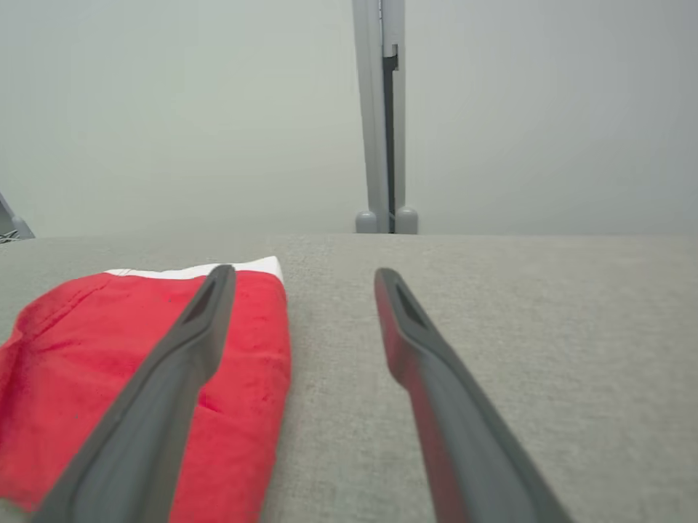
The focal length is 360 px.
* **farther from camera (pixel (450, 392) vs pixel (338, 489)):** Pixel (338, 489).
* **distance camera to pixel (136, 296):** 216 millimetres.
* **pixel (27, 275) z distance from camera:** 357 millimetres.
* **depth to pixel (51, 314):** 191 millimetres.
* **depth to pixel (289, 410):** 194 millimetres.
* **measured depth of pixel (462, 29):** 486 millimetres.
